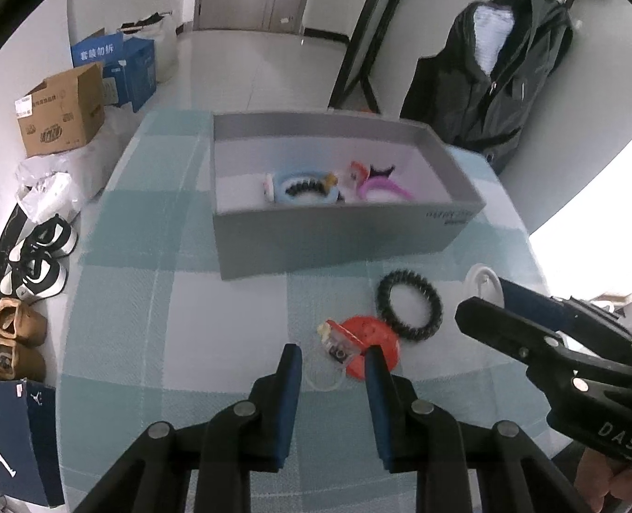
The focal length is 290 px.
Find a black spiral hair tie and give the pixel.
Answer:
[410,305]

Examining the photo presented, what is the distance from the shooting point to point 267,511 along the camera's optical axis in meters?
0.103

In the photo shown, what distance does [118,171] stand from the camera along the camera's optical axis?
7.91 inches

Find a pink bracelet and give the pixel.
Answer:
(384, 191)

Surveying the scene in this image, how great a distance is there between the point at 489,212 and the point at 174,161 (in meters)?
0.325

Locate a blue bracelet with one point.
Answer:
(306, 191)

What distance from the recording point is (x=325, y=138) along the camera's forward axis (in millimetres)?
216

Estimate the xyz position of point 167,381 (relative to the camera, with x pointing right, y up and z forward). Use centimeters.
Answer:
(-8.3, -6.7, 13.2)

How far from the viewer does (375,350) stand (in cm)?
10.6

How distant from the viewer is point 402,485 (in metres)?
0.122

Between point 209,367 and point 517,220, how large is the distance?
357 millimetres

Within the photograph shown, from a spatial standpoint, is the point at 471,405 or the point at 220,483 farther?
the point at 471,405

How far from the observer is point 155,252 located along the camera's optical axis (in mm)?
172

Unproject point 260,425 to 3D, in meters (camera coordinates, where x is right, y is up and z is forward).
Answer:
(-0.016, -0.045, 0.067)

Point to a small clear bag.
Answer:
(338, 349)

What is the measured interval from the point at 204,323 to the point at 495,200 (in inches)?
13.14

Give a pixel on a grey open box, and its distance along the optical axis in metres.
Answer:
[332,242], 0.171 metres

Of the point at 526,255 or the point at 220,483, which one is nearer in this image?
the point at 220,483

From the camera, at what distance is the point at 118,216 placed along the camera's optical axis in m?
0.179

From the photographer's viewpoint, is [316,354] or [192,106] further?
[192,106]

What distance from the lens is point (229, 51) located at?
136.0 centimetres

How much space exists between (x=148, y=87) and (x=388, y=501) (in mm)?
1415

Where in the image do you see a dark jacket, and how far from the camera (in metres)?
(493,84), 0.320 metres
